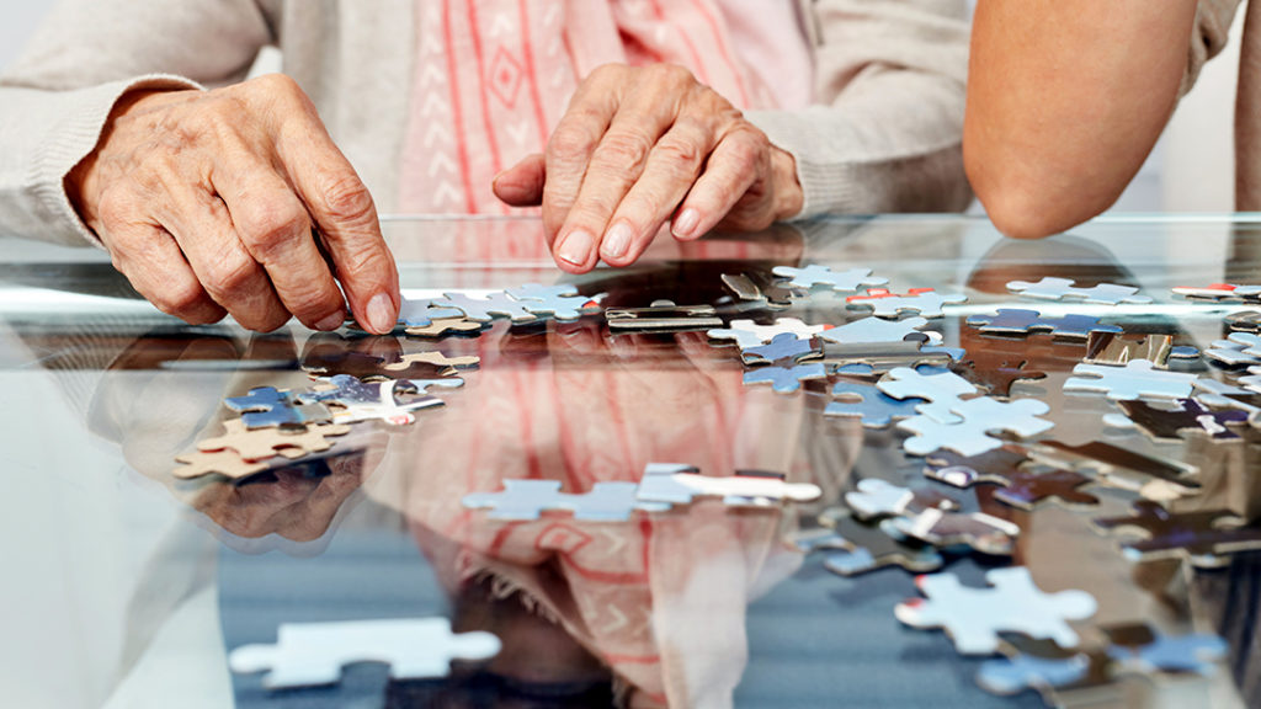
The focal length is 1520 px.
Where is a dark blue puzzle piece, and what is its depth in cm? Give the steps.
Location: (1038, 323)
Edges: (967, 319), (1121, 330)
Apparent size = √((1121 − 967)² + (330 − 319)²) = 154 px
Real size ≈ 4.9 cm
Distance = focal length × real size ÷ apparent size = 1520 × 4.9 ÷ 154 = 48.4 cm
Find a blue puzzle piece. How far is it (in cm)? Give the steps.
Location: (871, 404)
Edges: (829, 404), (927, 403)
Apparent size = √((927 − 829)² + (404 − 403)²) = 98 px
Real size ≈ 2.7 cm
Distance = focal length × real size ÷ apparent size = 1520 × 2.7 ÷ 98 = 41.9 cm
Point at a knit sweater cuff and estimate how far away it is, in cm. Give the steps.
Location: (79, 148)
Edges: (41, 235), (143, 76)
Apparent size = √((143 − 41)² + (235 − 76)²) = 189 px
Real size ≈ 7.1 cm
Distance = focal length × real size ÷ apparent size = 1520 × 7.1 ÷ 189 = 57.1 cm
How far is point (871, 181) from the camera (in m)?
0.716
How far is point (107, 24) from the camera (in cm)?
70.6
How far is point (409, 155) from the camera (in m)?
0.764
